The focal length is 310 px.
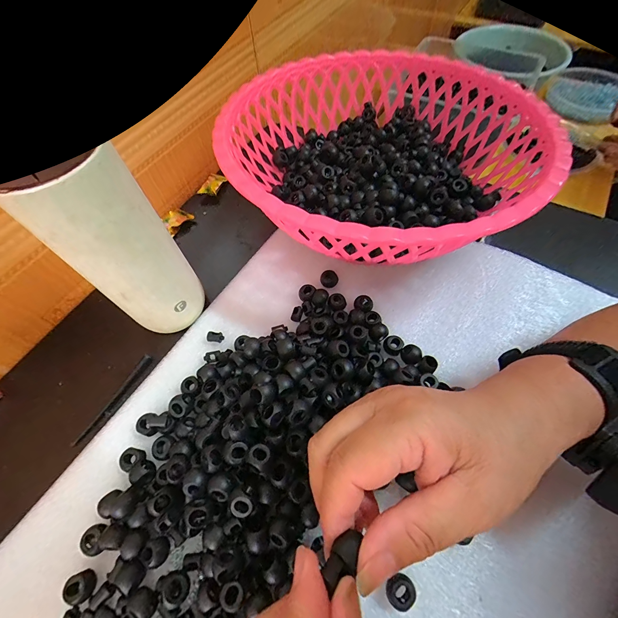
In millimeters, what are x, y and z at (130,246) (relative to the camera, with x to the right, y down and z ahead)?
(-119, -42, 206)

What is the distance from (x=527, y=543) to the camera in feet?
0.68

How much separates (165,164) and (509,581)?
0.48 m

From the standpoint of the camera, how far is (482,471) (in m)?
0.13

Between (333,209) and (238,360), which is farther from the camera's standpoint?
(333,209)

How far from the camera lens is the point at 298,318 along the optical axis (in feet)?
0.96

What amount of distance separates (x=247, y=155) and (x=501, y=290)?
0.963 ft

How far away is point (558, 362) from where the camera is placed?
0.18 meters

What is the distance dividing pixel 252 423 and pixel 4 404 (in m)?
0.27

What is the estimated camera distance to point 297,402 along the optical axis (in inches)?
8.38

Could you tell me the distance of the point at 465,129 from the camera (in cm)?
35.1

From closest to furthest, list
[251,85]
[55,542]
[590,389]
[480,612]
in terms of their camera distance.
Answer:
[590,389] < [480,612] < [55,542] < [251,85]

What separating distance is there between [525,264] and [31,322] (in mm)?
489

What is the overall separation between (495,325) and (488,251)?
8.4cm

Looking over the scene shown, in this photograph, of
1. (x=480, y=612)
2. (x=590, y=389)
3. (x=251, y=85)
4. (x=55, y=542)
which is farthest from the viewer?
(x=251, y=85)

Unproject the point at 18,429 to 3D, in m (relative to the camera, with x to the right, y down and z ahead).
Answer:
(-0.286, 0.119, 0.303)

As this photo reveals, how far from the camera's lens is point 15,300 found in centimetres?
27.6

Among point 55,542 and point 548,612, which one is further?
point 55,542

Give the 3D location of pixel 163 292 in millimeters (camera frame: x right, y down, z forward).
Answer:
(-118, -13, 249)

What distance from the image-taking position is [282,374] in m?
0.23

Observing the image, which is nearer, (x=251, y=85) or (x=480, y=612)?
(x=480, y=612)

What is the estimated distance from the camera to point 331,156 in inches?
13.79

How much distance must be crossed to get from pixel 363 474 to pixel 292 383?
0.346ft
